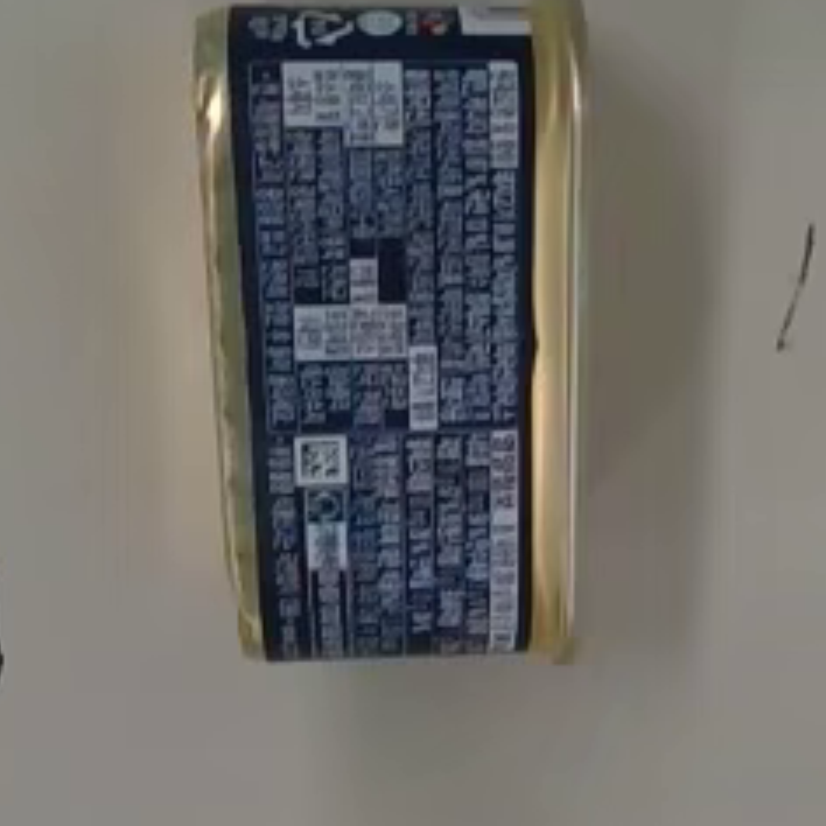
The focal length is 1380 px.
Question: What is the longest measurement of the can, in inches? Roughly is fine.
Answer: 4 in

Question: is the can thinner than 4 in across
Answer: yes

